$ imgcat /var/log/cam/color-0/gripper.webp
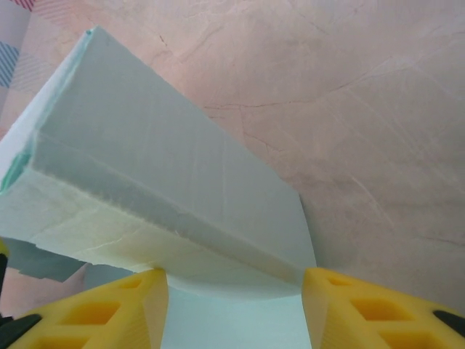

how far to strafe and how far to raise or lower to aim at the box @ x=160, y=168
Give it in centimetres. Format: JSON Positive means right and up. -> {"right_cm": -1.8, "up_cm": 4.4}
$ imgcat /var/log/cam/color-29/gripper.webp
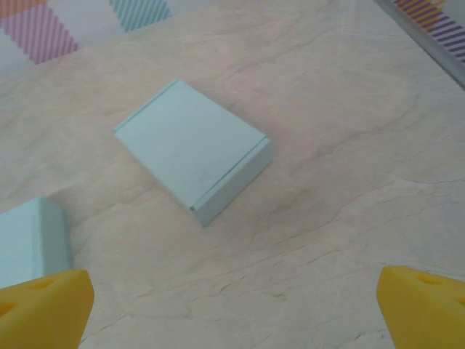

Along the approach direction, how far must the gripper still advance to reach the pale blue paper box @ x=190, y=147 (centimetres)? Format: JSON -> {"estimate_cm": 20.5}
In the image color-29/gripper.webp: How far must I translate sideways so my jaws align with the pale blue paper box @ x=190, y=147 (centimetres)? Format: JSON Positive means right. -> {"right_cm": -4.2}
